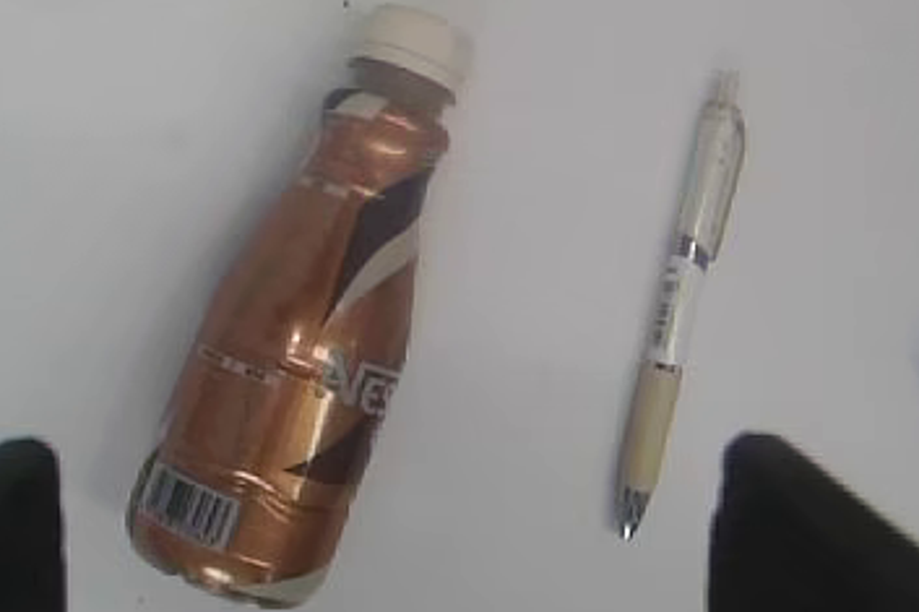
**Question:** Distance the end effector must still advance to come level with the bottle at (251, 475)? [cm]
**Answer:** 18.0 centimeters

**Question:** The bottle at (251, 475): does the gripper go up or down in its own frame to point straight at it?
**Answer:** down

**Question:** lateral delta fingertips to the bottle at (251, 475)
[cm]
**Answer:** left by 3.3 centimeters

